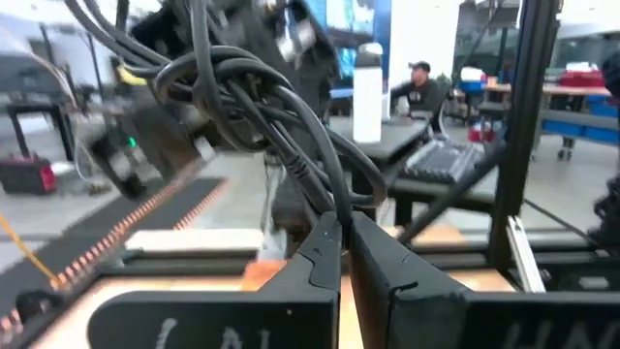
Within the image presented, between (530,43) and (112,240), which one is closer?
(530,43)

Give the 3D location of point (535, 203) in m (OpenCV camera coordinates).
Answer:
(2.182, 0.247, 3.045)

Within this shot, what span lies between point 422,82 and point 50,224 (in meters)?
4.052

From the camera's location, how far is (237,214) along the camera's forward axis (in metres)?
2.871

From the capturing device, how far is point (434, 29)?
12.935ft

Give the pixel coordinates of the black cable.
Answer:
(340, 196)

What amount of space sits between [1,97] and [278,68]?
480.6cm

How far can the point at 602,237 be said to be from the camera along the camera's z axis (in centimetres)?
59.2

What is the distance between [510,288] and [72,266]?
255.2cm

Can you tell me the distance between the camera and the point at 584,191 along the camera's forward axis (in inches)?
129.95

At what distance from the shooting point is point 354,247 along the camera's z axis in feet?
0.289

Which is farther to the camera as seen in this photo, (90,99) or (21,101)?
(90,99)

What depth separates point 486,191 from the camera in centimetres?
73.7

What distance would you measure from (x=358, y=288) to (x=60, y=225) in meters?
3.469

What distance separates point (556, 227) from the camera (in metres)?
2.602

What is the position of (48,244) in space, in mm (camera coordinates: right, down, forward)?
(-2028, 514, 2384)

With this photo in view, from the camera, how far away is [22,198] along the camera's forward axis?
3324 millimetres
